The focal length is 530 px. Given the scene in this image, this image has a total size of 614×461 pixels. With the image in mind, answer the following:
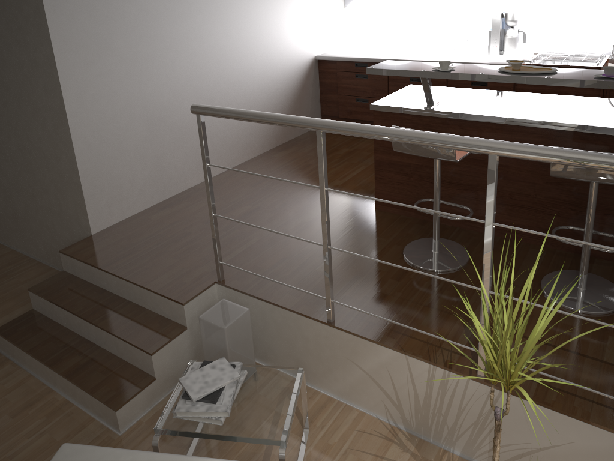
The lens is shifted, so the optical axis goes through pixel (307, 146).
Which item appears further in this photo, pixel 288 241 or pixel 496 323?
pixel 288 241

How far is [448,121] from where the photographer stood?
10.9 feet

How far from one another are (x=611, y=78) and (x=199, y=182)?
3.17 metres

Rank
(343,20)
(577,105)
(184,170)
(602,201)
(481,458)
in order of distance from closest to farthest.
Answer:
(481,458)
(602,201)
(577,105)
(184,170)
(343,20)

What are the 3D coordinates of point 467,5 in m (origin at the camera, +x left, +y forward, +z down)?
(-1.62, 5.31, -1.42)

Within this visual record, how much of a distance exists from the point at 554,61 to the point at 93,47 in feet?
13.1

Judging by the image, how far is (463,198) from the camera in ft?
11.2

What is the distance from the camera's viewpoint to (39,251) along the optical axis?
4286 millimetres

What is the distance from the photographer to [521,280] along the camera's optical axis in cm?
288

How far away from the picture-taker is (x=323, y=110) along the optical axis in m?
5.94

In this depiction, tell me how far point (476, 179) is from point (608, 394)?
1458 millimetres

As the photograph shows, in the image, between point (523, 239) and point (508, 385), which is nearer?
point (508, 385)

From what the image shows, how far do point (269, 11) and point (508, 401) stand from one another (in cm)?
417

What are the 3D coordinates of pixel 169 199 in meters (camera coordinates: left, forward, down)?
(1.11, 4.23, 0.43)

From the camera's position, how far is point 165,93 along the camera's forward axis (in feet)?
13.4

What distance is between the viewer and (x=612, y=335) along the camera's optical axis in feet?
7.92

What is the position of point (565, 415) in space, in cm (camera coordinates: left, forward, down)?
(-100, 203, 104)

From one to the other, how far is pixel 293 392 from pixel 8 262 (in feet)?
10.4

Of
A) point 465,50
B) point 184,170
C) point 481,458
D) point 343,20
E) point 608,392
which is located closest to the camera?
point 608,392

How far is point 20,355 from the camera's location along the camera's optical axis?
3.09 metres

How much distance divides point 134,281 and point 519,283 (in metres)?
2.19

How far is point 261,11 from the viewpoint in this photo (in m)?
4.90

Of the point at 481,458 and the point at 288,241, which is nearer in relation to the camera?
the point at 481,458
